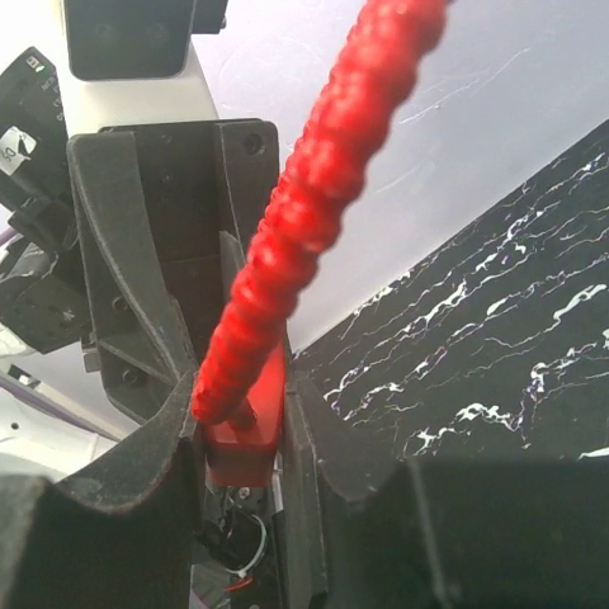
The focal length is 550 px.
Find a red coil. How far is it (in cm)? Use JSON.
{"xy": [395, 34], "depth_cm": 6.5}
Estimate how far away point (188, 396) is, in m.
0.12
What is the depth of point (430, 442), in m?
0.54
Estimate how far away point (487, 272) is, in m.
0.62
